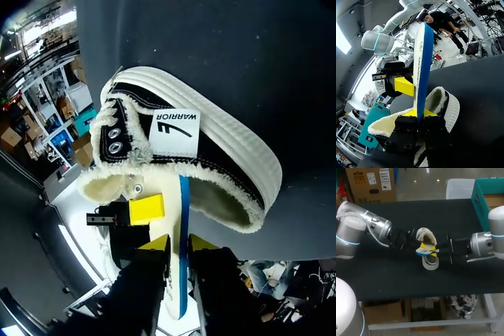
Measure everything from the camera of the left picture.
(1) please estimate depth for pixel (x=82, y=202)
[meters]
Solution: 3.074
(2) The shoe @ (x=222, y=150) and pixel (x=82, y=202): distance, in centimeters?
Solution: 375.3
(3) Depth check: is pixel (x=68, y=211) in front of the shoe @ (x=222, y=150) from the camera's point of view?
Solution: no
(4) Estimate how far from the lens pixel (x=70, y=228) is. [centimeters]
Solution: 276.0
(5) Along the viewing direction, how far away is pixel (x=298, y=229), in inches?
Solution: 3.9
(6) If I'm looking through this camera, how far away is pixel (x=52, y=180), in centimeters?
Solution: 300.3
